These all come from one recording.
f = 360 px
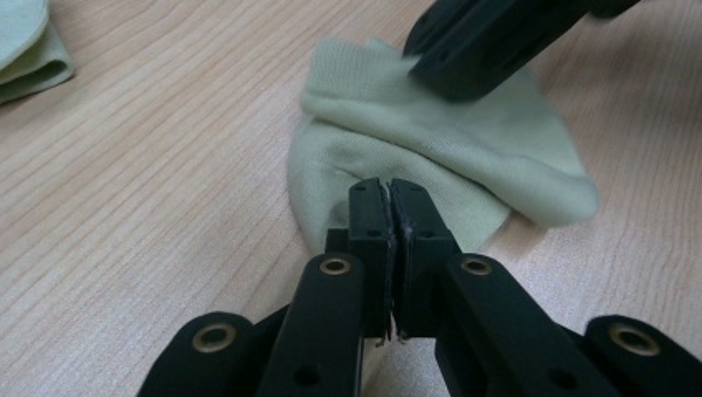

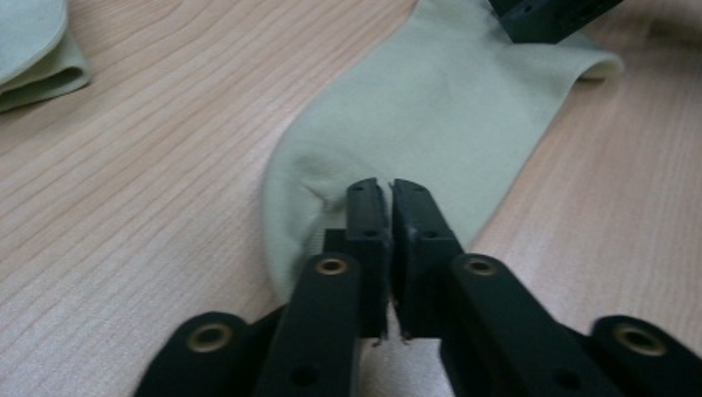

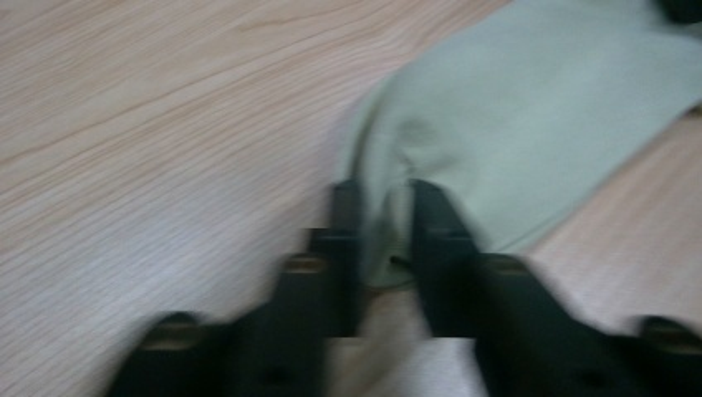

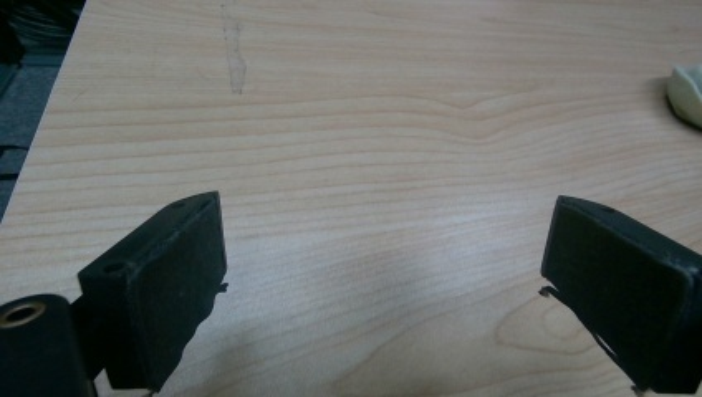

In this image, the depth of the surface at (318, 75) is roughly 0.199 metres.
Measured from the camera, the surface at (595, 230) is 0.077 metres away.
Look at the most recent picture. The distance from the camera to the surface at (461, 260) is 0.137 metres.
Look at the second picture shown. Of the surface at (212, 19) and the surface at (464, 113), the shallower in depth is the surface at (464, 113).
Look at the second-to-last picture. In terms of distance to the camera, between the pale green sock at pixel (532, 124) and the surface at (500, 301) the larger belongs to the pale green sock at pixel (532, 124).
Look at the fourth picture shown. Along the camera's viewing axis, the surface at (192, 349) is 0.104 metres out.
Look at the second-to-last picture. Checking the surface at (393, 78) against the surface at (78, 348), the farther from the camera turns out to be the surface at (393, 78).
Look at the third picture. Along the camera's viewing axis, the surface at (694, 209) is 0.131 metres out.
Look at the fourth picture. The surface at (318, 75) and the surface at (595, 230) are 0.160 metres apart.
